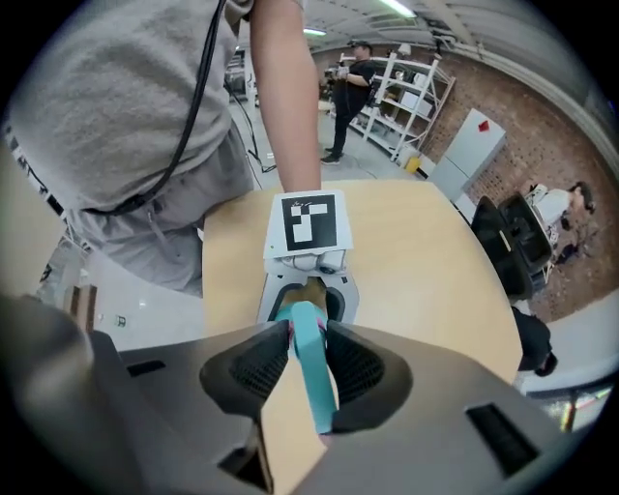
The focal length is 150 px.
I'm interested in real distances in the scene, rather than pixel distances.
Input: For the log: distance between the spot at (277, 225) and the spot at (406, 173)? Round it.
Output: about 308 cm
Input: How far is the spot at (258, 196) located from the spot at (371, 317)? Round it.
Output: about 42 cm
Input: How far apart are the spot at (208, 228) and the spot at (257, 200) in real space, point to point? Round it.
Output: about 15 cm
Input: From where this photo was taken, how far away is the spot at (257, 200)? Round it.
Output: about 39 cm
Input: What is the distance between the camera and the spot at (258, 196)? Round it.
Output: about 40 cm
